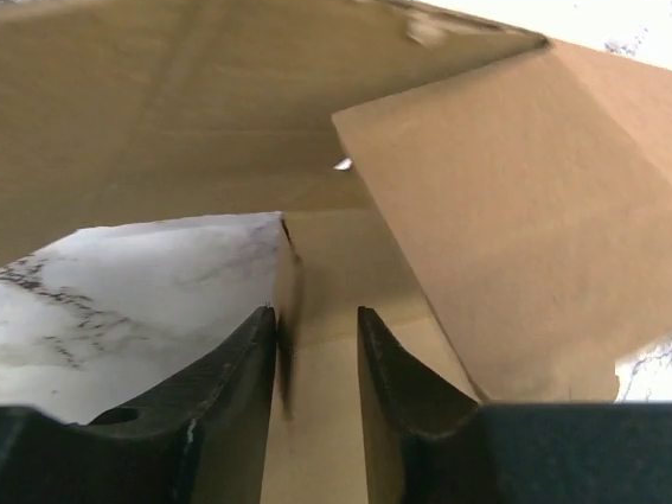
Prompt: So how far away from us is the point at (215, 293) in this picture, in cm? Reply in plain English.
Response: The z-distance from the camera to the point at (215, 293) is 16 cm.

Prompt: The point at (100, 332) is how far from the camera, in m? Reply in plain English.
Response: The distance between the lens and the point at (100, 332) is 0.14 m.

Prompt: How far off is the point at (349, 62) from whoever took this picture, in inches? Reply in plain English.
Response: The point at (349, 62) sits 3 in from the camera.

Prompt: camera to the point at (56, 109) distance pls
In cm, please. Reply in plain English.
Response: In camera coordinates, the point at (56, 109) has a depth of 7 cm.

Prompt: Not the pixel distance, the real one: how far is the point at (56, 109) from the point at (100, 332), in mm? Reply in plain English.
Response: The segment joining the point at (56, 109) and the point at (100, 332) has a length of 91 mm.

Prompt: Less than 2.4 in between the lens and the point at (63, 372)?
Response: No.

